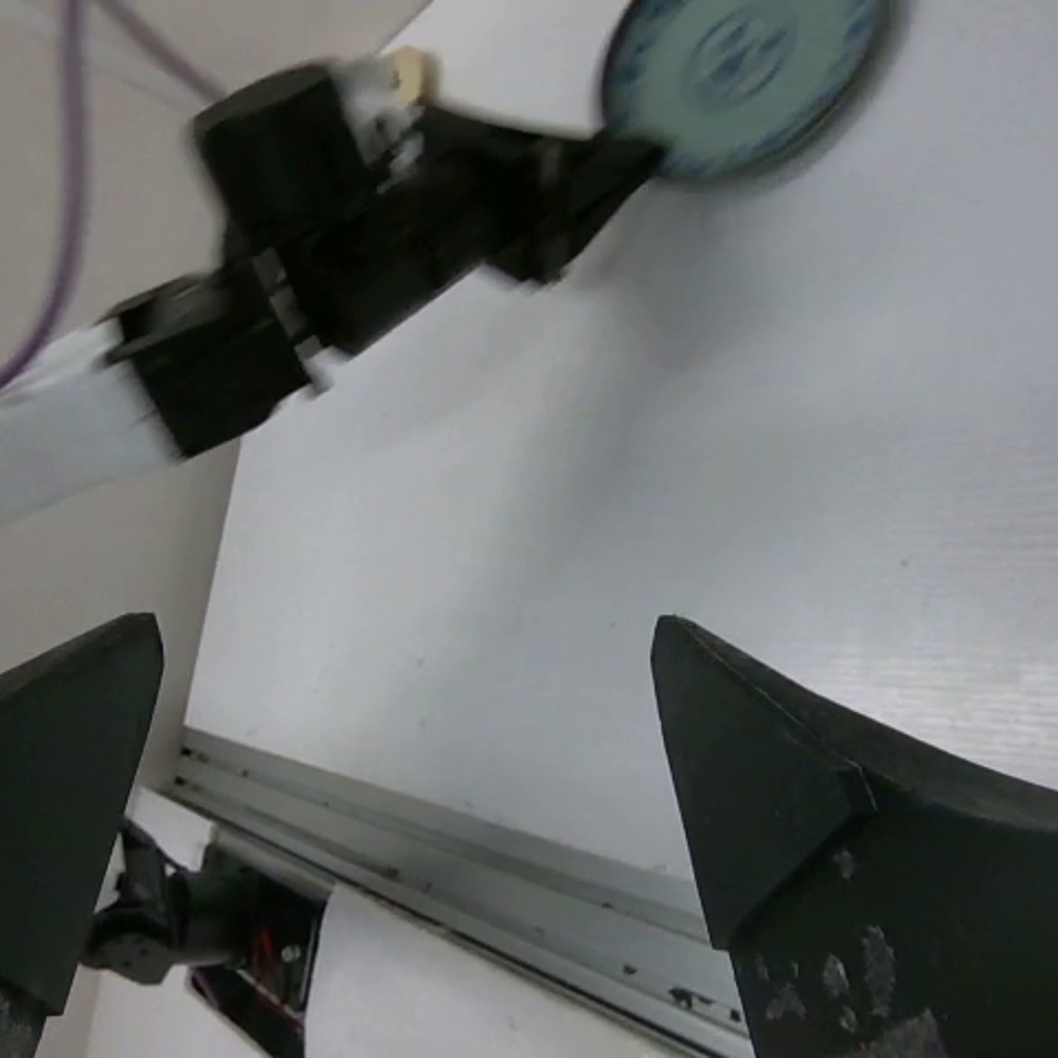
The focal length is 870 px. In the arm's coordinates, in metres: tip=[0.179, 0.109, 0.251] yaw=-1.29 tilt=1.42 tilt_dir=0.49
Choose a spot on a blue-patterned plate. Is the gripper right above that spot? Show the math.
Blue-patterned plate: pixel (732, 82)
Going straight down, the gripper lands at: (1018, 772)
Offset right in the picture ≈ -0.034 m
Offset up in the picture ≈ 0.345 m
Picture right, in the arm's axes = (cos(yaw), sin(yaw)) = (cos(-1.29), sin(-1.29)) = (0.277, -0.961)
Picture up, in the arm's axes = (-sin(yaw), cos(yaw)) = (0.961, 0.277)
Move = offset right · picture right + offset up · picture up = -0.034 · (0.277, -0.961) + 0.345 · (0.961, 0.277) = (0.322, 0.128) m
Goal = tip + move = (0.179, 0.109) + (0.322, 0.128) = (0.501, 0.237) m
Distance to move = √(0.322² + 0.128²) = 0.347 m
Lined up (within 0.02 m)? 0.347 ≥ 0.02, so no
